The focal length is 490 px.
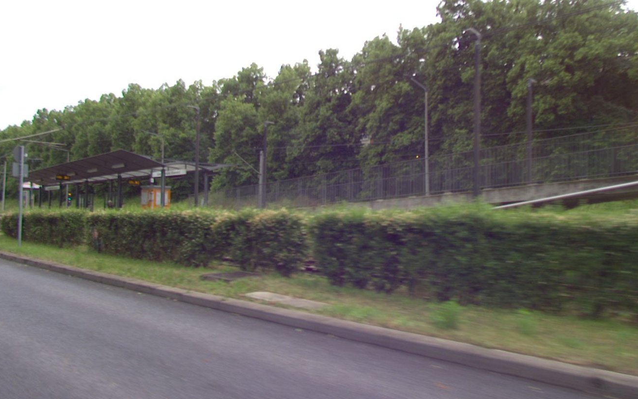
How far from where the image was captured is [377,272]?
7.90 metres

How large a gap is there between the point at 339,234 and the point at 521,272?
3.33m

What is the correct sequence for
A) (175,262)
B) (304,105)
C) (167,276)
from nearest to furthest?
(167,276)
(175,262)
(304,105)

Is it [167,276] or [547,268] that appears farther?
[167,276]

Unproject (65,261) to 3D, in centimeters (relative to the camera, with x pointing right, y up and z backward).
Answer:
(-650, -154, -1264)

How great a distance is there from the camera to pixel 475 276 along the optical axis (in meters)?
6.64

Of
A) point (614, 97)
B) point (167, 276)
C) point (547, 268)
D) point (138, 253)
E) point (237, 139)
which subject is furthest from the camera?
point (237, 139)

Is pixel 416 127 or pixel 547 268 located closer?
pixel 547 268

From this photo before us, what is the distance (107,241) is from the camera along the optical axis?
1506 centimetres

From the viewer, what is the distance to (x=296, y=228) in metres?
9.48

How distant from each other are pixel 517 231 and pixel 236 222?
6275mm

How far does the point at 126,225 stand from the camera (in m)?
13.9

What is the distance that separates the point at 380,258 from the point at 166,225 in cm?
657

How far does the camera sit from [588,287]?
5800mm

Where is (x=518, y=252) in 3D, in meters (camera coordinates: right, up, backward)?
(2.59, -0.66, -6.25)

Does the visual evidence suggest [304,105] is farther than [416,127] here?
Yes

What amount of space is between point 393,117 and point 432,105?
11.6ft

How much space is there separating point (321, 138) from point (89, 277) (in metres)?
38.2

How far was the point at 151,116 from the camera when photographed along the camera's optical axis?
72.1 metres

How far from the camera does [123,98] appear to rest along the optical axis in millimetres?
76087

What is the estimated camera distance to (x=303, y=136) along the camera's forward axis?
158ft

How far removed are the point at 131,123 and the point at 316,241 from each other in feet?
237

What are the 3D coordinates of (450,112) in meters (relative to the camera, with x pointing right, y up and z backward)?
(10.52, 6.80, -38.69)
